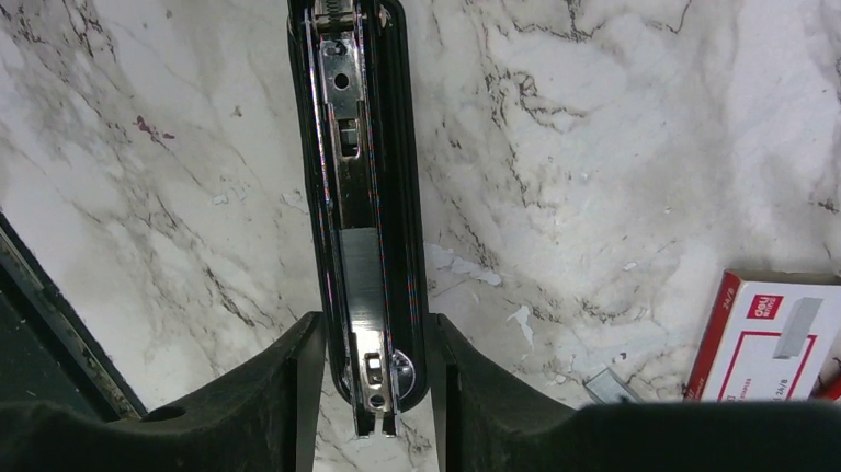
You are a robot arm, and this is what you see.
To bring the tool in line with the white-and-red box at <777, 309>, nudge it right.
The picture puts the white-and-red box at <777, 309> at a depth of 168 mm.
